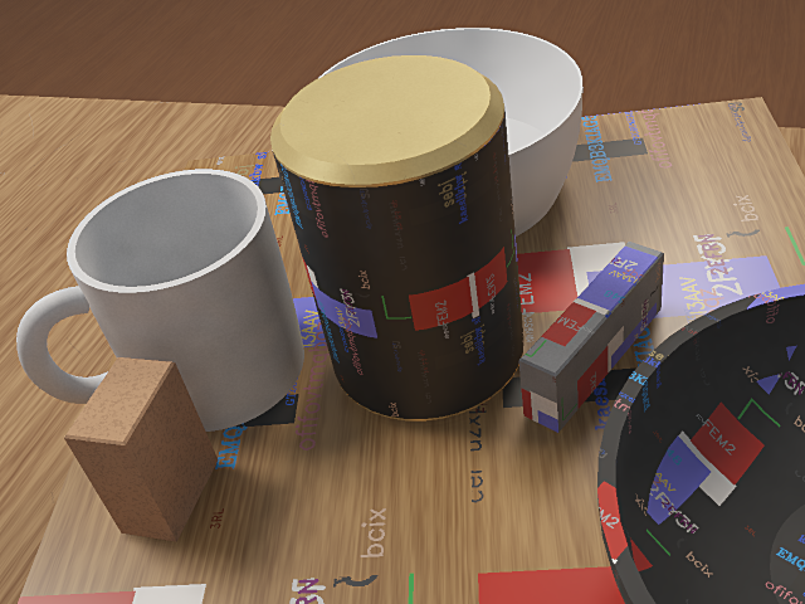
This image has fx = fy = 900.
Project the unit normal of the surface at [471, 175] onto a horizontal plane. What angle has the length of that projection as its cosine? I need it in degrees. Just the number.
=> 0
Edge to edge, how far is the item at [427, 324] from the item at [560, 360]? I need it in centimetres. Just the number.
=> 1.2
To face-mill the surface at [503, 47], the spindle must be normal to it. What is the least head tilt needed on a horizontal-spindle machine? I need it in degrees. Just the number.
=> 3
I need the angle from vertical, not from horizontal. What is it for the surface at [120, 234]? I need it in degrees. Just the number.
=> 0
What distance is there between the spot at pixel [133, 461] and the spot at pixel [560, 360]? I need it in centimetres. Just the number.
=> 13.9
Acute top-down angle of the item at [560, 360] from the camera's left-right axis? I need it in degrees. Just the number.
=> 50
